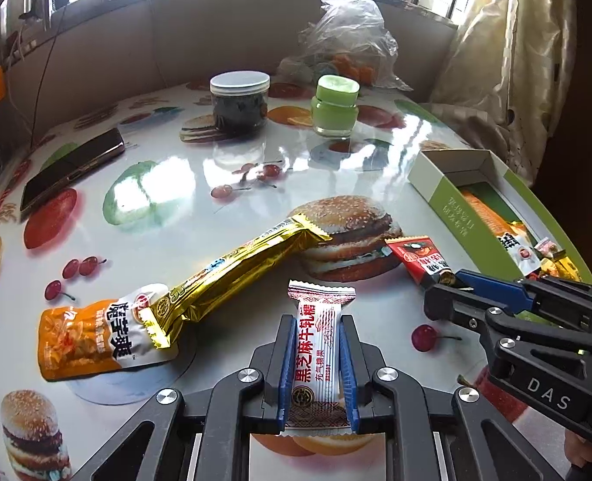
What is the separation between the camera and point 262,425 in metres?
0.064

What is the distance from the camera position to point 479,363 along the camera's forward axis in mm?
142

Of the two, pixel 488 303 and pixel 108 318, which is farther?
pixel 108 318

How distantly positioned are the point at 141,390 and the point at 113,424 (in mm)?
33

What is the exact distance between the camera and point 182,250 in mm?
184

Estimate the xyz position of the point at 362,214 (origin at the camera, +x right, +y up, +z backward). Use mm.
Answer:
(56, 22, -220)

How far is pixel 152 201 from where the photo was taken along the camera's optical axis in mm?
213

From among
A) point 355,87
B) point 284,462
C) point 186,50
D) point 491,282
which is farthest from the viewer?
point 186,50

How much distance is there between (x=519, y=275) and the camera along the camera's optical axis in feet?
0.494

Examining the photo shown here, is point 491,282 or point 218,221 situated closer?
point 491,282

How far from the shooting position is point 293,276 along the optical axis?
177 millimetres

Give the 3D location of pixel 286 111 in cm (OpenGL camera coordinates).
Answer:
(-1.5, 17.9, -34.0)

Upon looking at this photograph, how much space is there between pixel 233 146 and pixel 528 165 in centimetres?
70.2

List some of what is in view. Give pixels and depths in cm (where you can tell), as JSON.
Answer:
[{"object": "green jar", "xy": [336, 105], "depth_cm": 27.1}, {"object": "white lid", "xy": [240, 80], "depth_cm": 26.2}, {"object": "clear plastic bag", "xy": [346, 32]}, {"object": "orange pouch", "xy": [84, 337]}, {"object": "long gold packet", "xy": [238, 268], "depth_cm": 15.0}, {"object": "phone", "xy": [72, 166]}]

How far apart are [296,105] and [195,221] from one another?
0.252 m

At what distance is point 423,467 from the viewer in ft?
0.122

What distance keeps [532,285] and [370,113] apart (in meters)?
0.335

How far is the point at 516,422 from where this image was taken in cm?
10.6
